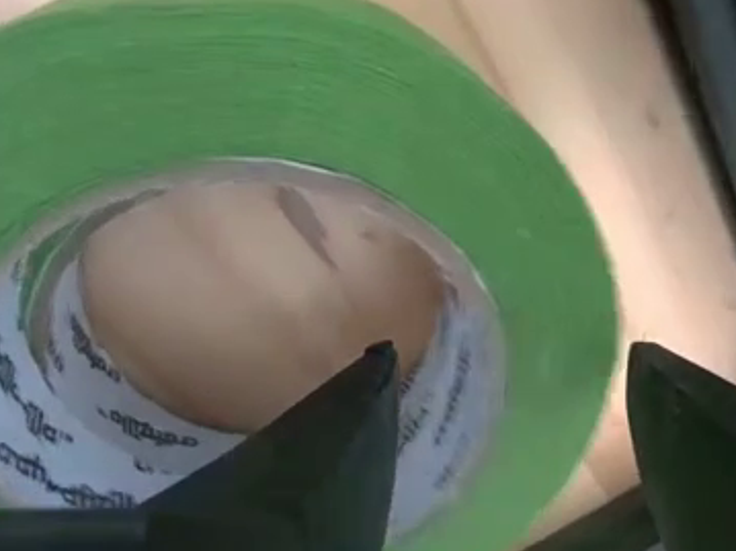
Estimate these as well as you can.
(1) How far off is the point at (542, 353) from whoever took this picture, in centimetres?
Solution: 10.7
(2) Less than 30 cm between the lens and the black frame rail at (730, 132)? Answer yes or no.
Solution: yes
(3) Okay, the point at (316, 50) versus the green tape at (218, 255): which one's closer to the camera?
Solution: point at (316, 50)
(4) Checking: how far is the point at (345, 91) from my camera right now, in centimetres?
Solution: 8.5
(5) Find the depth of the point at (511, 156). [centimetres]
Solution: 9.0
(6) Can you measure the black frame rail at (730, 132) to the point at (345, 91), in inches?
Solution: 3.5
